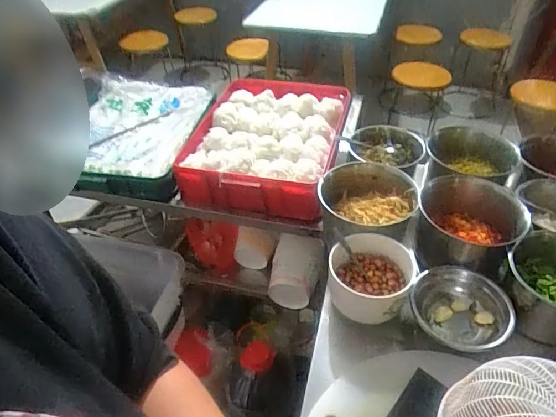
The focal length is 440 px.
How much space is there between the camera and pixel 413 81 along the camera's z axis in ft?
7.489

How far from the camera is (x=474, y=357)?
65.8 centimetres

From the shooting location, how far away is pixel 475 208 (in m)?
0.850

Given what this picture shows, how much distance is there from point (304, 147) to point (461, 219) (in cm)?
42.0

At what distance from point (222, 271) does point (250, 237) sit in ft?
0.447

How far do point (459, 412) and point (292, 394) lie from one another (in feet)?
2.497

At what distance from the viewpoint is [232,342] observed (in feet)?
4.243

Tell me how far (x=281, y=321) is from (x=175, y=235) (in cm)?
43.5

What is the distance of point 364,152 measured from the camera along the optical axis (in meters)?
0.979

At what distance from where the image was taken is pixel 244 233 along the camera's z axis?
1254 mm

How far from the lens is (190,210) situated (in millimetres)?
1100

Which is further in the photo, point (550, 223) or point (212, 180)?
point (212, 180)

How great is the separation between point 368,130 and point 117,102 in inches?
31.43

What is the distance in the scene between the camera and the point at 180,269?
1.228 m

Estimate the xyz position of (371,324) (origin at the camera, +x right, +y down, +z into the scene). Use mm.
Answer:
(156, 195, 733)

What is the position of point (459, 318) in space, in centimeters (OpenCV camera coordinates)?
(30.3, 18.3, 73.1)

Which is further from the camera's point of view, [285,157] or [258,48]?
[258,48]

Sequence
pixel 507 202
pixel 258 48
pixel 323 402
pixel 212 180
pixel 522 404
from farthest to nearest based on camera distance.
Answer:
pixel 258 48, pixel 212 180, pixel 507 202, pixel 323 402, pixel 522 404

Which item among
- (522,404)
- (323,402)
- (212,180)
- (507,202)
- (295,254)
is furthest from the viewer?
(295,254)

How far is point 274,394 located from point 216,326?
0.838 ft

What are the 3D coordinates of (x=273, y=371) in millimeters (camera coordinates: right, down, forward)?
(-13, 461, 1234)

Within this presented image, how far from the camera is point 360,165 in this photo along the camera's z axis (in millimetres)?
879

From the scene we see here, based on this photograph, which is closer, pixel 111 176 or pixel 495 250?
pixel 495 250
